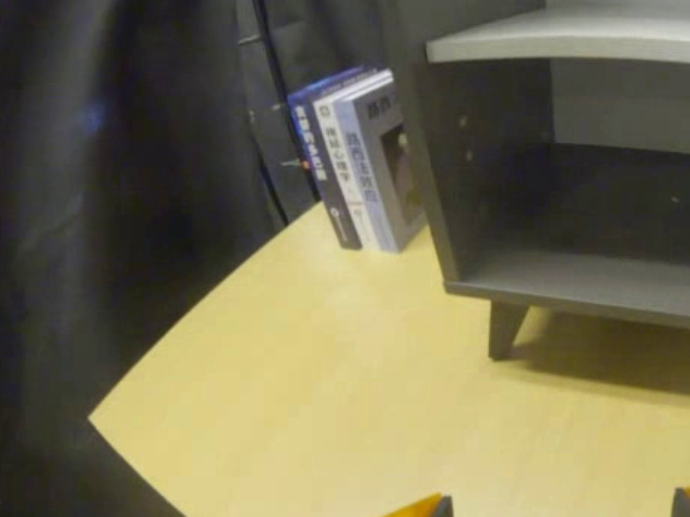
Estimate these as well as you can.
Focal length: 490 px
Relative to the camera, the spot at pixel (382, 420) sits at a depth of 43.5 cm.
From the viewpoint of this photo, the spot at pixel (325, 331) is 58.0 cm away.
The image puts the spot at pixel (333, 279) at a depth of 66.9 cm.
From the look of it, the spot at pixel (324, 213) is 85.5 cm from the camera.
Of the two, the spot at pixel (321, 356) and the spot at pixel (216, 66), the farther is the spot at pixel (216, 66).
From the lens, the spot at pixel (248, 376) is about 57.6 cm away.
